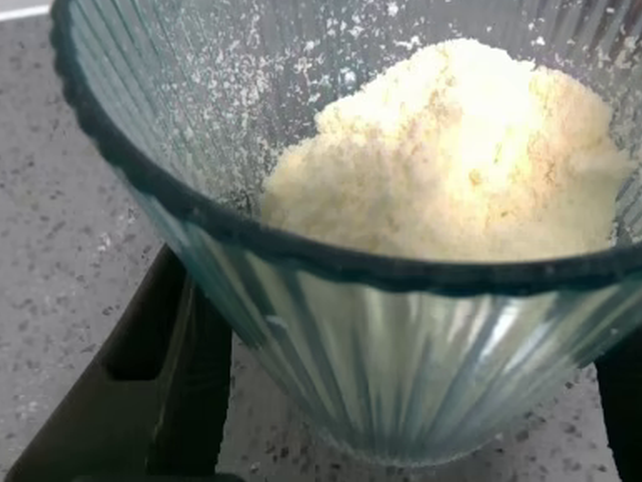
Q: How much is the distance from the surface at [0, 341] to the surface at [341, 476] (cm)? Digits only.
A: 12.4
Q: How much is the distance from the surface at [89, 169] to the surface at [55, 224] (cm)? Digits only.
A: 2.6
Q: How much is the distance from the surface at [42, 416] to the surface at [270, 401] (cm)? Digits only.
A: 7.3
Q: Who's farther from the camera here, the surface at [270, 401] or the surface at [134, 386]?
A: surface at [270, 401]
